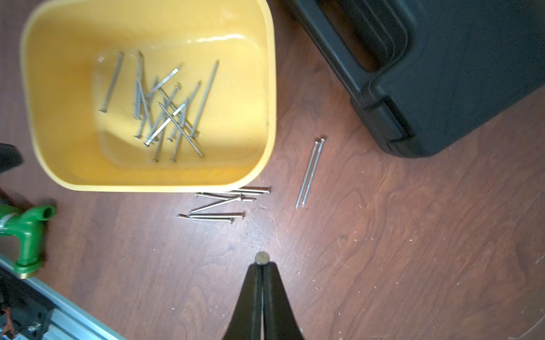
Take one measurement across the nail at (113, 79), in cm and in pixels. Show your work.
Actual span: about 7.0 cm
Opposite edges: (102, 111), (123, 52)
Span in pixels = sqrt((123 - 102)^2 + (111 - 52)^2) = 63 px
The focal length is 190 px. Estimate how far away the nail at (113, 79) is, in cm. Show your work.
Distance from the camera = focal length * actual span / span in pixels = 190 * 7.0 / 63 = 21.1 cm
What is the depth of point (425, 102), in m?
0.129
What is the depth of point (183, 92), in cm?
21.4
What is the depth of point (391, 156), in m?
0.198
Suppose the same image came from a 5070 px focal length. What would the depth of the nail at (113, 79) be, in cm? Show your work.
Distance from the camera = focal length * actual span / span in pixels = 5070 * 7.0 / 63 = 563.3 cm
